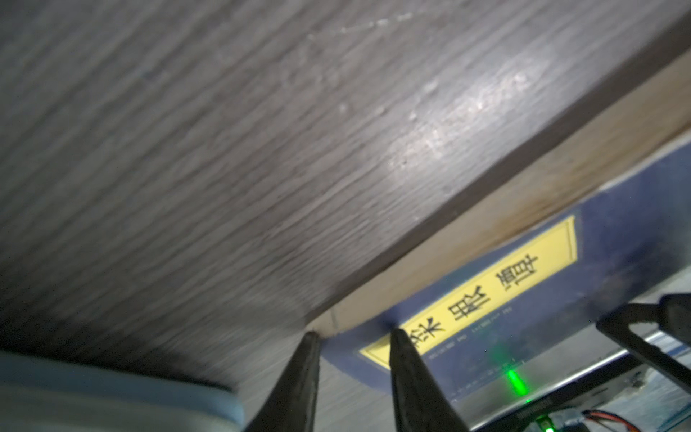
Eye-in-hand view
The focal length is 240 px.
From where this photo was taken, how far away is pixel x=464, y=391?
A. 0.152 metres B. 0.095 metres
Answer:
A
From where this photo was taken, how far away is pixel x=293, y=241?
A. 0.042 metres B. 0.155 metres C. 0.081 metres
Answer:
C
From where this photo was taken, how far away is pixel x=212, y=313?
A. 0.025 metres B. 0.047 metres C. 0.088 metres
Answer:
C
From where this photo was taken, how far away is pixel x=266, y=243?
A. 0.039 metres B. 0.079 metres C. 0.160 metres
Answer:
B
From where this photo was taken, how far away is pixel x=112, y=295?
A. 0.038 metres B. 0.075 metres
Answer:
B
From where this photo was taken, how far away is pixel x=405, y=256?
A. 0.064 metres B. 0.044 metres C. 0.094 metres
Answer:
C
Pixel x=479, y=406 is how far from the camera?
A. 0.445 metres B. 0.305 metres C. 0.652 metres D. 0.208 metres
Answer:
D
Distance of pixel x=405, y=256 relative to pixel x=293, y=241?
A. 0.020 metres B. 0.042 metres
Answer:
B
